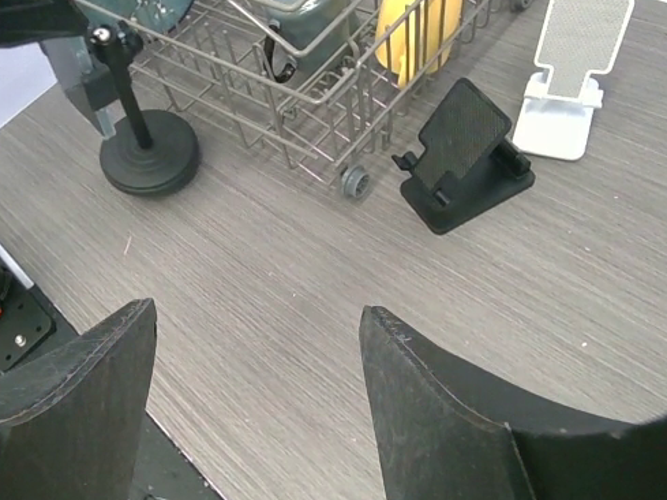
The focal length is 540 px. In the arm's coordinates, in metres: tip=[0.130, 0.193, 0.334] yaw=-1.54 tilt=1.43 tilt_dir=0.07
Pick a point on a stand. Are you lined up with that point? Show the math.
Stand: at (471, 170)
Going straight down, the gripper lands at: (356, 484)
Gap right in the image ≈ 0.122 m
Gap up in the image ≈ 0.231 m
Image right, in the arm's axes = (cos(yaw), sin(yaw)) = (cos(-1.54), sin(-1.54)) = (0.031, -1.000)
Image up, in the arm's axes = (-sin(yaw), cos(yaw)) = (1.000, 0.031)
Move = gap right × image right + gap up × image up = 0.122 × (0.031, -1.000) + 0.231 × (1.000, 0.031) = (0.235, -0.115) m
Target = tip + move = (0.130, 0.193) + (0.235, -0.115) = (0.365, 0.078) m
Length of the move = √(0.235² + (-0.115)²) = 0.262 m
Lined up (within 0.02 m)? 0.262 ≥ 0.02, so no
